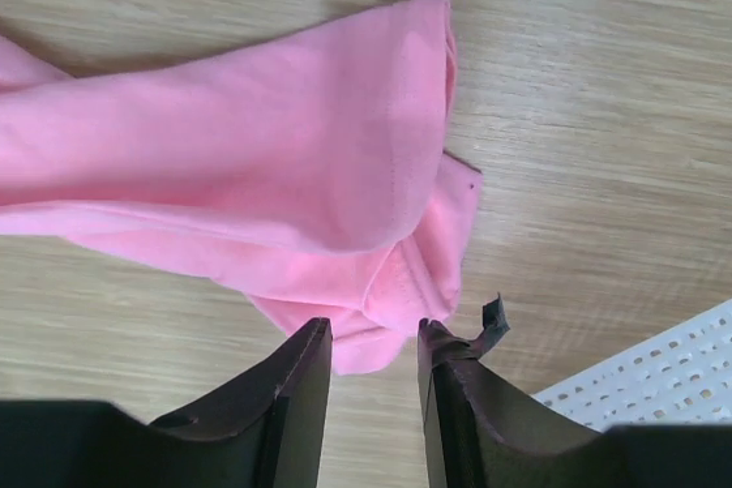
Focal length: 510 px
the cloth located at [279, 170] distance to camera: 0.214 meters
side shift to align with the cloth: 0.040 meters left
